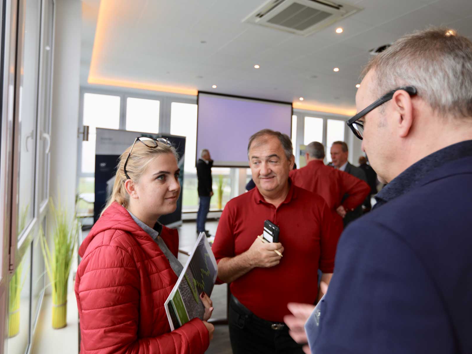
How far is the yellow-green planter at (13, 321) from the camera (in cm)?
171.1
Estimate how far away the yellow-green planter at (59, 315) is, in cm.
243.9
